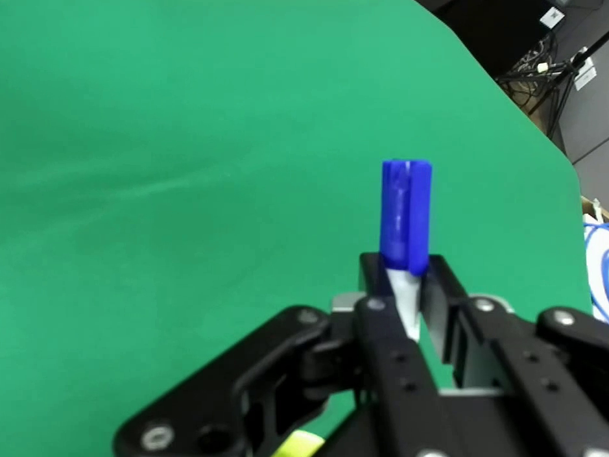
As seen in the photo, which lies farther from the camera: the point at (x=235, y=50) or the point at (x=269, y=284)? The point at (x=235, y=50)
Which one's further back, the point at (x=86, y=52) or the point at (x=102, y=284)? The point at (x=86, y=52)
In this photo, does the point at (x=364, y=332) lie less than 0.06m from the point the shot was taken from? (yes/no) No
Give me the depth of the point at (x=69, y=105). Roughly 0.379m
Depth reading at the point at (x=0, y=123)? Roughly 0.346m
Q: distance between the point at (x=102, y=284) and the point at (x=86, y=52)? Roughly 0.217m
